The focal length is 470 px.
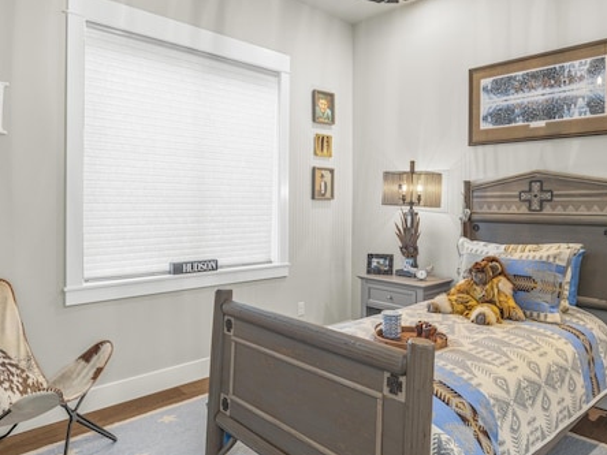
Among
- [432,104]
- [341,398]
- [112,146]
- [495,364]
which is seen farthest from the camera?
[432,104]

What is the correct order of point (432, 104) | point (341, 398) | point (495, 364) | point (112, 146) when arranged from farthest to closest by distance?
point (432, 104)
point (112, 146)
point (495, 364)
point (341, 398)

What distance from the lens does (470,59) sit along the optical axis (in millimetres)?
3442

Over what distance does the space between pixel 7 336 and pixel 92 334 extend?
51cm

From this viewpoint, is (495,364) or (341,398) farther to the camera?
(495,364)

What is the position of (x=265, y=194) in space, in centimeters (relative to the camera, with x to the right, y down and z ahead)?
(-30, -27, 387)

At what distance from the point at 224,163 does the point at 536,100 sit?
228 centimetres

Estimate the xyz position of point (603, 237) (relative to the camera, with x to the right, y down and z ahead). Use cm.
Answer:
(184, 6, 272)

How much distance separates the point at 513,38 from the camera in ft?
10.4

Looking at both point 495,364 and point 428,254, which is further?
point 428,254

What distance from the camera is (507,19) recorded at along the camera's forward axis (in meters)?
3.21

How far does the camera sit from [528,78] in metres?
3.08

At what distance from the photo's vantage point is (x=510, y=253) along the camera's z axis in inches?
110

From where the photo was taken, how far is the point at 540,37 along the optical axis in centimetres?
304

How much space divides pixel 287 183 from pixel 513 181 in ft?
5.77

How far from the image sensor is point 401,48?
3.96 m

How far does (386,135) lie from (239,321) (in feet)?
8.51

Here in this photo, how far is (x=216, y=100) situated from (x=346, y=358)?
256 centimetres

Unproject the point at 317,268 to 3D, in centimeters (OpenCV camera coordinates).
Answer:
(14, 37, 419)

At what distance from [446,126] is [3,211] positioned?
3005 mm

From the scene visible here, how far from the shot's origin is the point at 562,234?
290 centimetres

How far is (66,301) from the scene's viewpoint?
2.85 m

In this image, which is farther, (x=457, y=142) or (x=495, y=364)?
(x=457, y=142)
